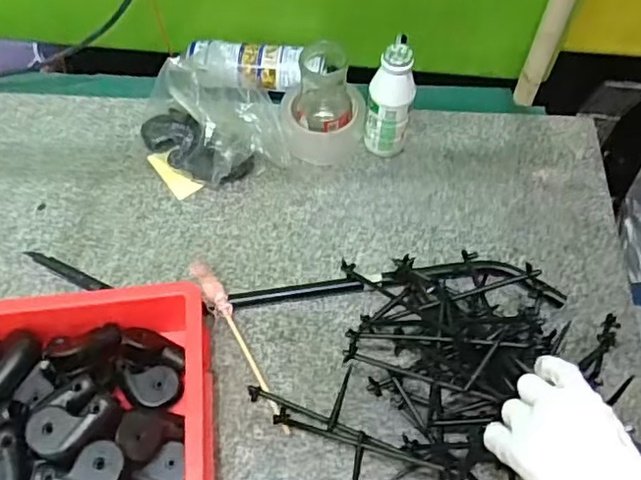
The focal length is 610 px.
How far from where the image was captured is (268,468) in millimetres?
563

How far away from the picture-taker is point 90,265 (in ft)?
2.181

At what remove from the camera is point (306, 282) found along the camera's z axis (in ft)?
2.150

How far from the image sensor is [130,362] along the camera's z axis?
58.2 centimetres

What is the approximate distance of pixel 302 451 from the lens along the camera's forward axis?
571 mm

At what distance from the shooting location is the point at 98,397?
0.520 meters

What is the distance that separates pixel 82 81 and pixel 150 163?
17.5cm

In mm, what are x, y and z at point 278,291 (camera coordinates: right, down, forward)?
(-45, 55, 650)

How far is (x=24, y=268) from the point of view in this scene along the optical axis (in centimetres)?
66.4

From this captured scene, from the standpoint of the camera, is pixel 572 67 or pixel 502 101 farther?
pixel 572 67

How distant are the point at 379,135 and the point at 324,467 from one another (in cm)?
36.3

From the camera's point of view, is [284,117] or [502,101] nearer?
[284,117]

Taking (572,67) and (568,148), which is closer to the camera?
(568,148)

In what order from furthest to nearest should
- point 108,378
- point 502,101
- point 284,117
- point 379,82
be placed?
point 502,101 > point 284,117 > point 379,82 > point 108,378

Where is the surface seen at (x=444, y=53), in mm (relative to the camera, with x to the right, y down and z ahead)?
(160, -240, 786)

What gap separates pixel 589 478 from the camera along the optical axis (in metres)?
0.393

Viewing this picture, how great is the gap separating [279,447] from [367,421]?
8.6cm

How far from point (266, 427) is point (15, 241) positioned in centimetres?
35.2

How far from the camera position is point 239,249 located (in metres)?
0.673

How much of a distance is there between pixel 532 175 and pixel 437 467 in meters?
0.365

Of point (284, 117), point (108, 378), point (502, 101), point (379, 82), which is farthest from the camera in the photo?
point (502, 101)

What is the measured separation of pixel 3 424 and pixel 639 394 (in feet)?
1.901

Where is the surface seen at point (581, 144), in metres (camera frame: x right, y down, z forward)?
(0.318, -0.117, 0.743)
